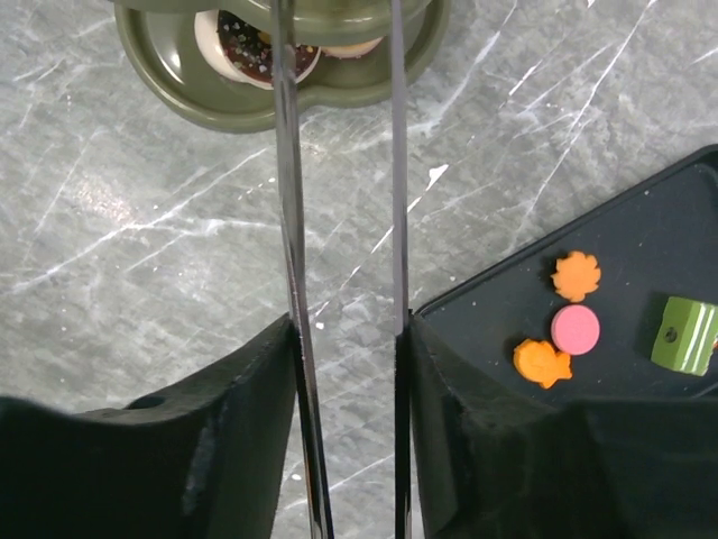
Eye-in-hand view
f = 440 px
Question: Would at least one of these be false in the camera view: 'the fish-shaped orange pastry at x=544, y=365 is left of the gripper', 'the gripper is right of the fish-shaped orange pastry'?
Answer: yes

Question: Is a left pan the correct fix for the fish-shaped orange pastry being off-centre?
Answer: no

